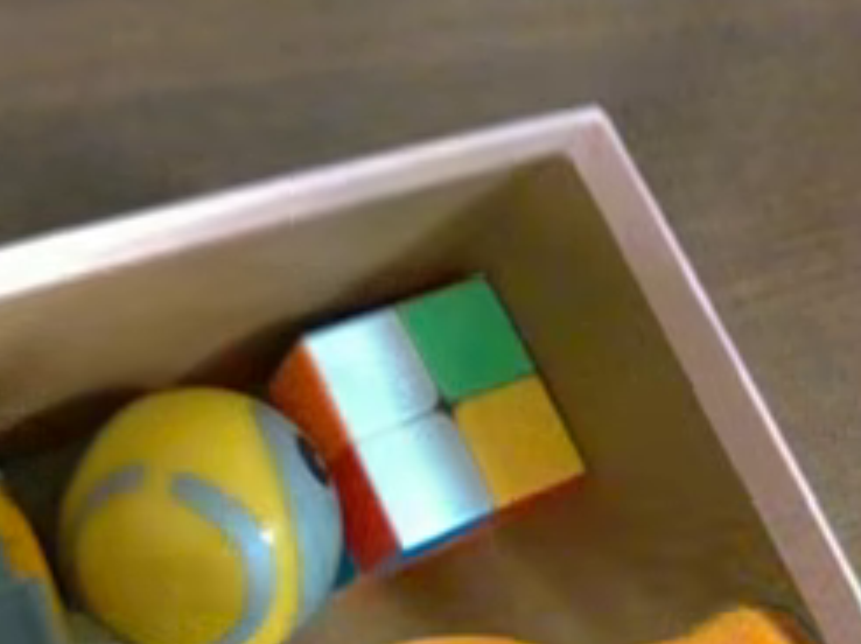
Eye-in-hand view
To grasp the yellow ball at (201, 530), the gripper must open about 0.05m.
